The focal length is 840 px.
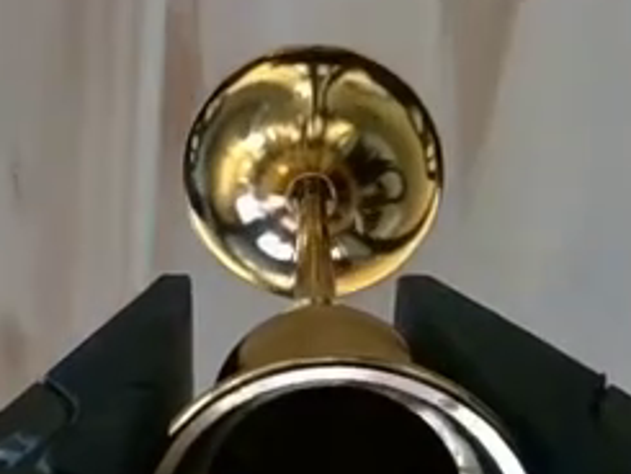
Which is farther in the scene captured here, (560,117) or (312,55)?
(560,117)

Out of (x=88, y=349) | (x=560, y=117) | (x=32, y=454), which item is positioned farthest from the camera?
(x=560, y=117)

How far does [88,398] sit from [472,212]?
0.229 m

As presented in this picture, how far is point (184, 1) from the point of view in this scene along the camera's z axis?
0.286m

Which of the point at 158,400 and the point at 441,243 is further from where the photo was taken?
the point at 441,243

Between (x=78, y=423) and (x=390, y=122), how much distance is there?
0.509 ft

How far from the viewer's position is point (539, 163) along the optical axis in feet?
0.943

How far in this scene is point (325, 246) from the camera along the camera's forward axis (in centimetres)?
20.4

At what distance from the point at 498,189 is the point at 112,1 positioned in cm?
14.9

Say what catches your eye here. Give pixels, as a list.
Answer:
- held holder [328,333]

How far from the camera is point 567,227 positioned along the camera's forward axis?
28.9 centimetres

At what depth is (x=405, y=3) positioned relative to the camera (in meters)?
0.285

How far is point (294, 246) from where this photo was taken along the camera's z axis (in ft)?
0.695

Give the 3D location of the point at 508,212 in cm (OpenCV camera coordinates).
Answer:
(6.3, -0.9, 28.9)

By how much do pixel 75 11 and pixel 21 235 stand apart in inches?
3.27

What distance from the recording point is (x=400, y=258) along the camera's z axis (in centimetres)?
21.7

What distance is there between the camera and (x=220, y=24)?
0.940 ft

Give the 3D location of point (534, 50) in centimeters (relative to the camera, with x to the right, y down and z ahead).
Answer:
(7.2, -6.3, 28.5)
